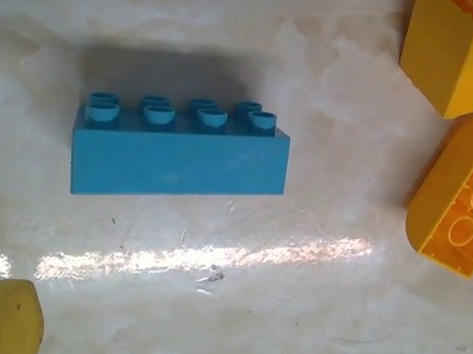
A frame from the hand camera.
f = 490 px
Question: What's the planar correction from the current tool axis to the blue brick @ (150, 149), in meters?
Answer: 0.032 m to the left, then 0.006 m up.

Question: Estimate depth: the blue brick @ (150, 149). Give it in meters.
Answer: 0.139 m.

